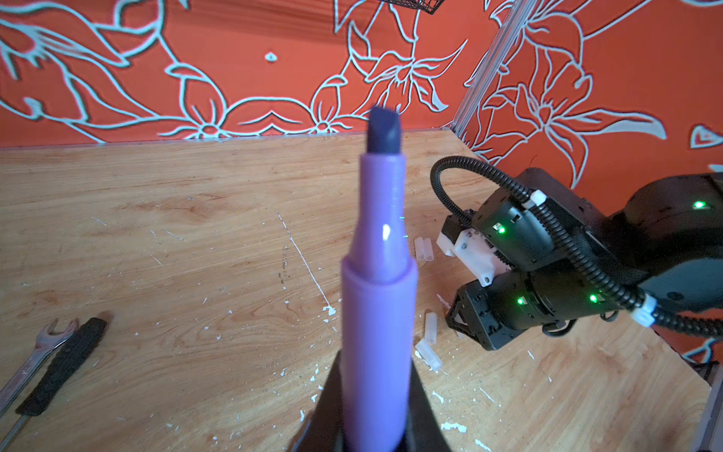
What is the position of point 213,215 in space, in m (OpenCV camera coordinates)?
(-0.231, -0.003, 0.378)

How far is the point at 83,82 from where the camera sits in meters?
0.369

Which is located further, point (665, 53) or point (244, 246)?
point (665, 53)

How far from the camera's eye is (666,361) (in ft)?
1.414

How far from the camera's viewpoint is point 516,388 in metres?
0.335

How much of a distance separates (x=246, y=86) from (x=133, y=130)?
201mm

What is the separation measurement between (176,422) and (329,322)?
165 millimetres

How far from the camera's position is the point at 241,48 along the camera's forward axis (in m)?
0.430

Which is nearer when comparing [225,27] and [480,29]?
[225,27]

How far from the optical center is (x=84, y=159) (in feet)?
1.247

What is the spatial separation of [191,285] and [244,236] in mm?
87

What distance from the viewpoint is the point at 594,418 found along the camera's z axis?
33.7cm

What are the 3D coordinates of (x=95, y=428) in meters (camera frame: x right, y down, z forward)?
(-0.234, 0.169, 0.218)

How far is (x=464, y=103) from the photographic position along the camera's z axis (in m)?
0.784

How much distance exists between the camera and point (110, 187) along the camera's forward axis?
0.363 m

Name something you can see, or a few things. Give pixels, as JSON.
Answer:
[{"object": "purple pen", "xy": [378, 297]}]

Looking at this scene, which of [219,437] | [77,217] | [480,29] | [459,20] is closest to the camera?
[219,437]

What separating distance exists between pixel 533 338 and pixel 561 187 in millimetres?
284
